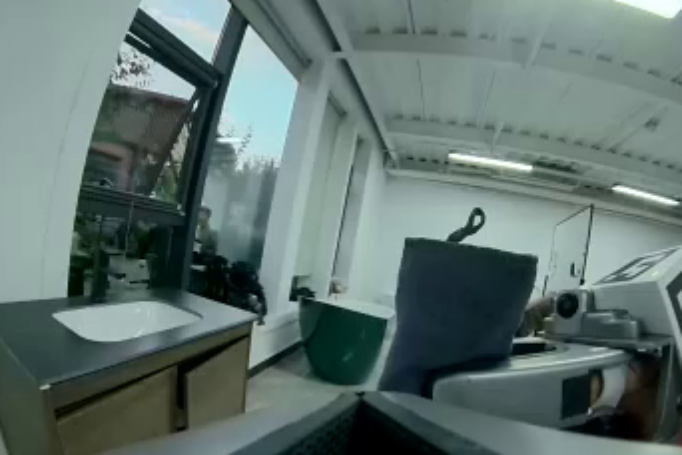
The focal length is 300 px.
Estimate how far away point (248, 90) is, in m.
2.04
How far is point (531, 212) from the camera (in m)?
4.14
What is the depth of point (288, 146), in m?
2.47
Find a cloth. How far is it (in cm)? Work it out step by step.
Position in the image: (463, 314)
Edge pixels: (448, 374), (472, 246)
Apparent size = √((472 − 448)² + (374 − 246)²) = 130 px
Real size ≈ 5.9 cm
Distance from the camera = focal length × real size ÷ apparent size = 300 × 5.9 ÷ 130 = 13.6 cm
